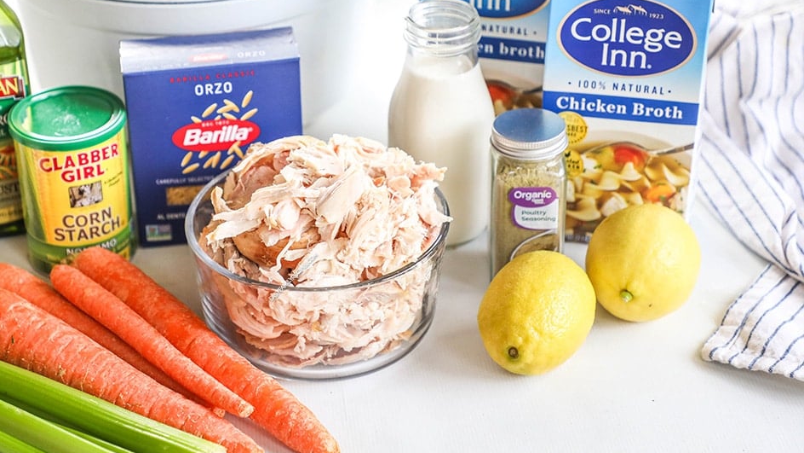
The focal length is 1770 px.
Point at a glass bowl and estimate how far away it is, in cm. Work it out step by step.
Location: (315, 310)
Opposite edges: (201, 298), (430, 324)
Span in the image = sqrt((430 - 201)**2 + (324 - 298)**2) = 230 px
Real span ~ 13.3 cm
Distance = focal length * real span / span in the image = 1770 * 13.3 / 230 = 102.4 cm
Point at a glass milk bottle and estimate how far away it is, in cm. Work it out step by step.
Location: (446, 108)
Opposite edges: (430, 0), (465, 241)
Span in the image = sqrt((465 - 430)**2 + (241 - 0)**2) = 244 px
Real span ~ 15.1 cm
Distance = focal length * real span / span in the image = 1770 * 15.1 / 244 = 109.5 cm
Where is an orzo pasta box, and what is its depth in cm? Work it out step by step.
Location: (201, 113)
Opposite edges: (138, 234), (281, 27)
Span in the image = sqrt((281 - 138)**2 + (234 - 27)**2) = 252 px
Real span ~ 15.7 cm
Distance = focal length * real span / span in the image = 1770 * 15.7 / 252 = 110.3 cm
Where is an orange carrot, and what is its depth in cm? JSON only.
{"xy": [80, 364], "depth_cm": 100.9}
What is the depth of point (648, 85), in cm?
107.0
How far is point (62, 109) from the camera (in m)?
1.10
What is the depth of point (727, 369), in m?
1.03
